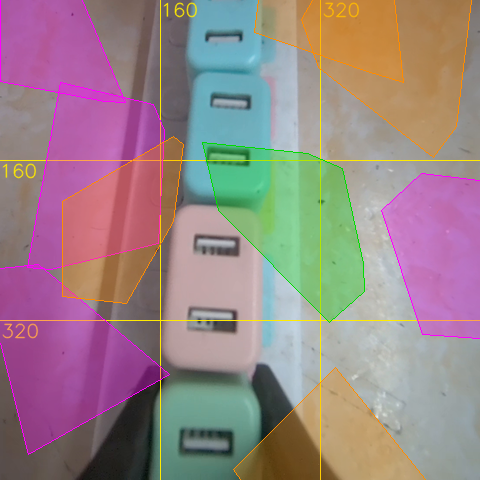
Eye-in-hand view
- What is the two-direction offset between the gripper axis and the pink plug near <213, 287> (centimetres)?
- Right: 0 cm, up: 4 cm.
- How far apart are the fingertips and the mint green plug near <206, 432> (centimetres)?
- 3 cm.
